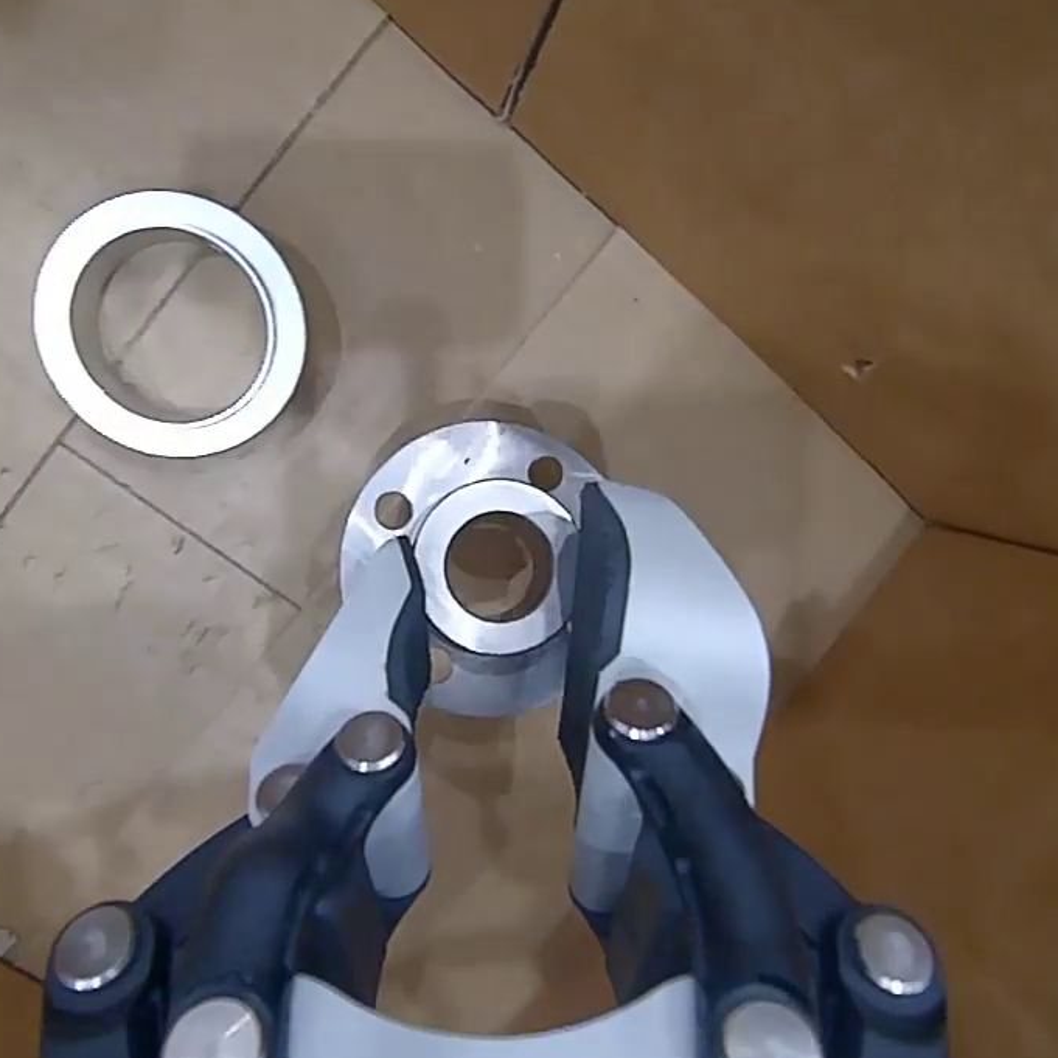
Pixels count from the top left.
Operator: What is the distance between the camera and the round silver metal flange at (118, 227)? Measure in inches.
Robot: 5.8 in.
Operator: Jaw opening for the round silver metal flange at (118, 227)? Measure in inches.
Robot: 2.1 in.
